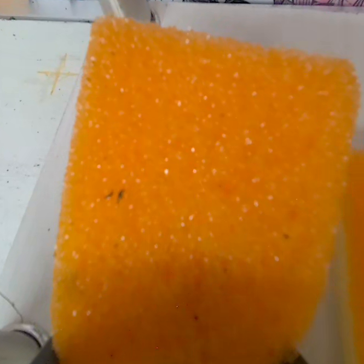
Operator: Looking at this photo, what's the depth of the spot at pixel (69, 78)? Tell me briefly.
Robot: In this image, the depth of the spot at pixel (69, 78) is roughly 10.7 inches.
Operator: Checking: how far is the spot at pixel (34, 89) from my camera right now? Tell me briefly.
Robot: The spot at pixel (34, 89) appears at a camera distance of 10.8 inches.
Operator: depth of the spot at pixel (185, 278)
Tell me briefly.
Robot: The spot at pixel (185, 278) is at a depth of 3.4 inches.
